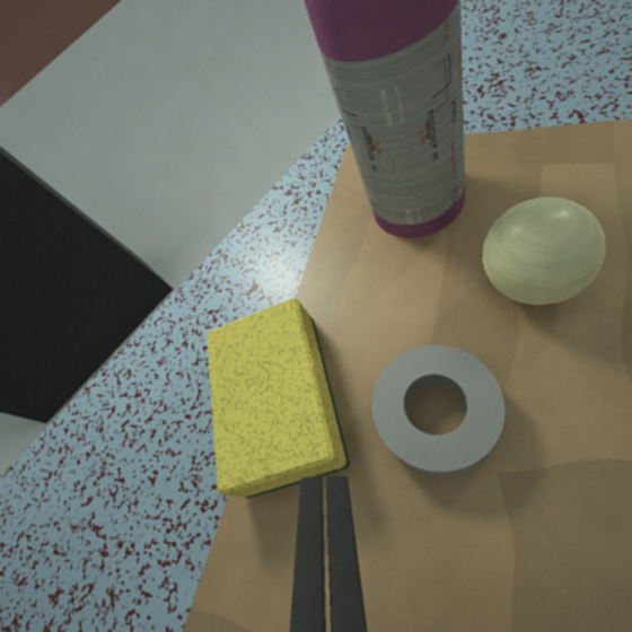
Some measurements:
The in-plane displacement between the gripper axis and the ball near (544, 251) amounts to 0.105 m to the right and 0.079 m up.
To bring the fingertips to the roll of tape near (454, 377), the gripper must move 0.070 m to the right, 0.013 m up and 0.079 m forward.
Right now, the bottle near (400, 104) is 0.177 m from the gripper tips.
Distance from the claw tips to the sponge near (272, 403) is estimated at 0.094 m.
